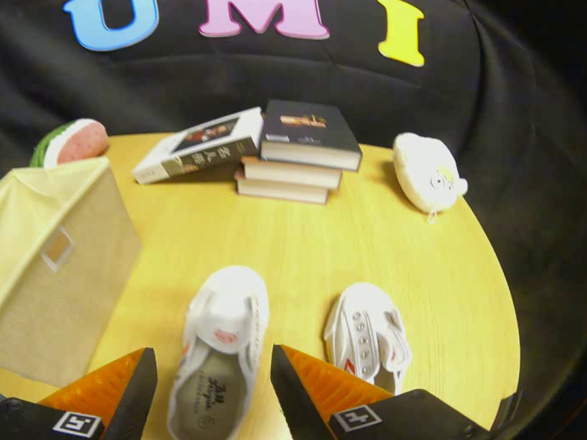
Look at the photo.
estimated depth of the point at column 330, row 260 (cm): 39.8
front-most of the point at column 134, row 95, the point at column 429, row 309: point at column 429, row 309
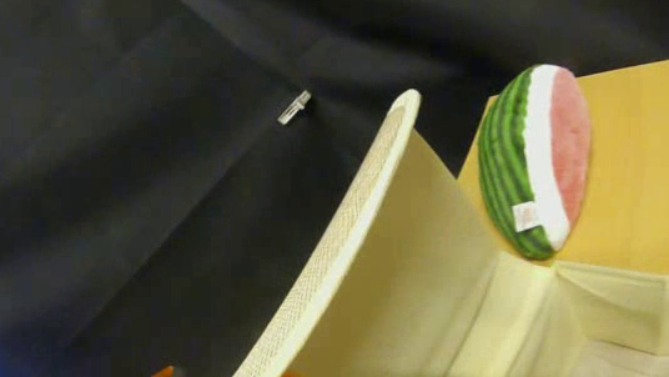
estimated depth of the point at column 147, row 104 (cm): 81.4
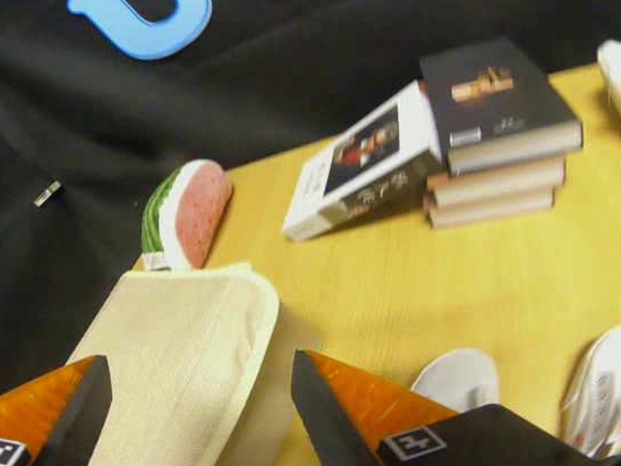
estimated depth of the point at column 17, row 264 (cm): 81.9
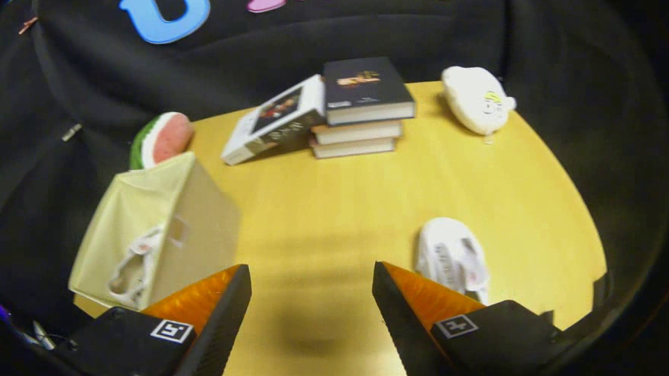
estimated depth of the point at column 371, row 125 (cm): 45.5
